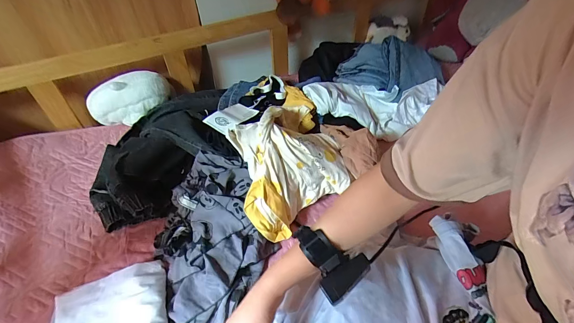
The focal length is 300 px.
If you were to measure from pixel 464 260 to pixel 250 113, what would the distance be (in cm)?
57.7

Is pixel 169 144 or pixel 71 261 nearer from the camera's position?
pixel 71 261

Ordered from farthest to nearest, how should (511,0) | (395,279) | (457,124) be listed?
1. (511,0)
2. (395,279)
3. (457,124)

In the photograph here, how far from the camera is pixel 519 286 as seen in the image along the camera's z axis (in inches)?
14.64

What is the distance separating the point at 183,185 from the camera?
65.0 cm

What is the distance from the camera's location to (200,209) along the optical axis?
2.012 feet

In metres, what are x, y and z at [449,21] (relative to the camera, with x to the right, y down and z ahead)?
(0.646, -0.559, 1.199)

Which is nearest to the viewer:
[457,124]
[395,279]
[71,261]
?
[457,124]

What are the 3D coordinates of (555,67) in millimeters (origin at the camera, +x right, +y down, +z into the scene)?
(187, -65, 210)

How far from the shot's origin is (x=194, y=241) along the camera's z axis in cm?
59.0

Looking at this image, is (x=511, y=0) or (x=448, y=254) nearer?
(x=448, y=254)

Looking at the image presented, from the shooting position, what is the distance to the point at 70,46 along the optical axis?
839mm

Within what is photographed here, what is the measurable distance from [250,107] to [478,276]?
24.37 inches

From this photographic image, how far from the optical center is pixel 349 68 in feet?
3.325

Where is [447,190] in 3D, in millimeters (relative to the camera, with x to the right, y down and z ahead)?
(184, 33, 346)

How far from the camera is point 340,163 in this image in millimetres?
709

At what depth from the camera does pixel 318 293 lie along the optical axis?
0.444 m

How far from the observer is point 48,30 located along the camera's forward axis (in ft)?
2.622

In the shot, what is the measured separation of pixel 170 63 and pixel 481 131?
897mm

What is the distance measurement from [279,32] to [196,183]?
64.7 cm

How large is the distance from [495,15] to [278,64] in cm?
80.7

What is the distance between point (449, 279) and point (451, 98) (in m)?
0.297
